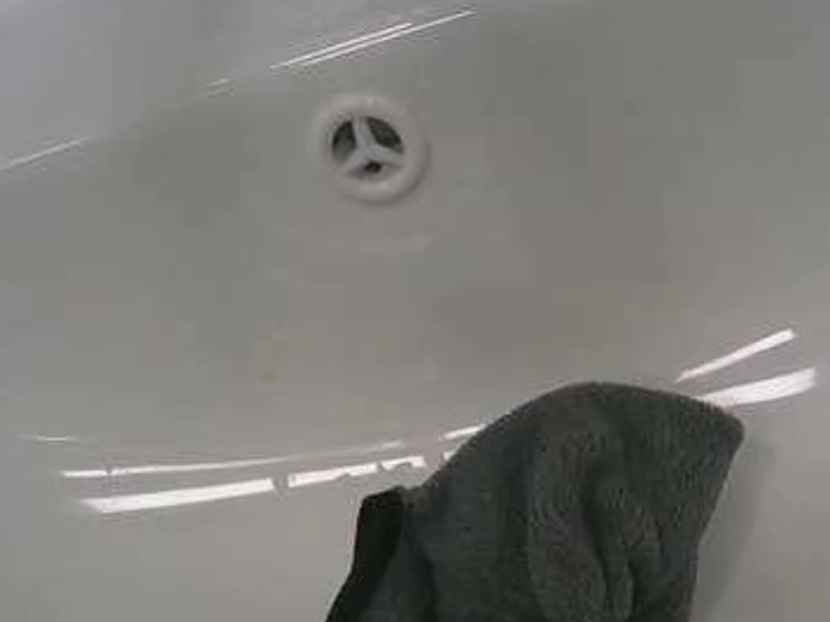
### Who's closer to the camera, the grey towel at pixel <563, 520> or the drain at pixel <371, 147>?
grey towel

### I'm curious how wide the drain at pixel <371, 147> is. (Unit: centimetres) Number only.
2.7

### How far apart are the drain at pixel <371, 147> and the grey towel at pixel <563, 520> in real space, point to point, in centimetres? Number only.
10.3

